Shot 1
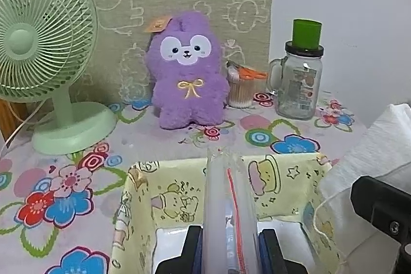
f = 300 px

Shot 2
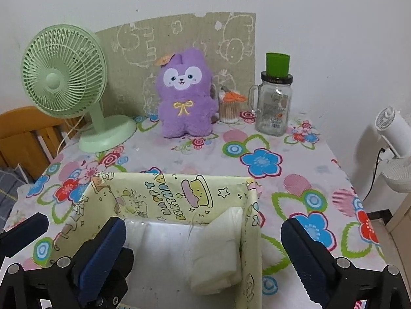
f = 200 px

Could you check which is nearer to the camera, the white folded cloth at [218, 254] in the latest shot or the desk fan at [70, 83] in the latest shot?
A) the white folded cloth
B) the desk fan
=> A) the white folded cloth
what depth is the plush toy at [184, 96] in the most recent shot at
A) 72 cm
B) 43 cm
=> B) 43 cm
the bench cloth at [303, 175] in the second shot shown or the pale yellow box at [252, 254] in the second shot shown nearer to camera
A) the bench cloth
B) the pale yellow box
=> B) the pale yellow box
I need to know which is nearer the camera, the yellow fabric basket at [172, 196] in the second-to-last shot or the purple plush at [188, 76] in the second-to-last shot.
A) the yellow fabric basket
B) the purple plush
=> A) the yellow fabric basket
